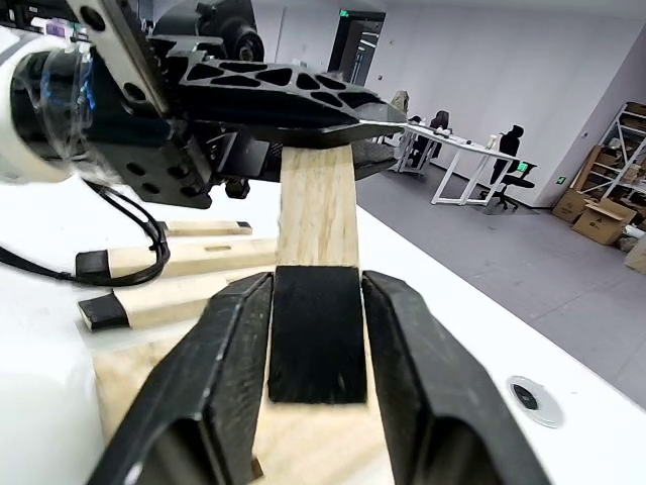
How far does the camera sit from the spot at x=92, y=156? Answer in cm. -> 13.5 cm
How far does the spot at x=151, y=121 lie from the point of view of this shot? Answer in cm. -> 11.5 cm
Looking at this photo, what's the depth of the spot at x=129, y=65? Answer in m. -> 0.098 m
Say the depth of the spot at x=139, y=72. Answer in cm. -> 10.0 cm
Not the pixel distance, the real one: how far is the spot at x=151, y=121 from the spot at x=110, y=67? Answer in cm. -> 2.0 cm
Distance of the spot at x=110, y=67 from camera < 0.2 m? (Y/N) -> Y
